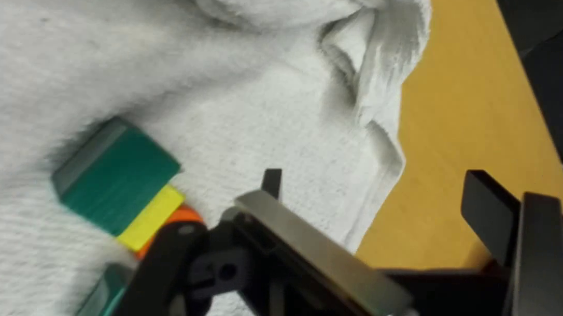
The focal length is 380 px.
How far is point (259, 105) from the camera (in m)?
0.227
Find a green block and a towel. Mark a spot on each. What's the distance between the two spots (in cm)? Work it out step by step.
Green block: pixel (121, 167), depth: about 15.9 cm
Towel: pixel (245, 45), depth: about 21.4 cm
Offset across the image: about 7.7 cm
Depth offset = 21.4 - 15.9 = 5.5 cm
Distance = sqrt(offset across the image^2 + depth offset^2) = sqrt(7.7^2 + 5.5^2) = 9.5 cm
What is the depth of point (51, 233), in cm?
17.1
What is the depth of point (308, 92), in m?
0.247
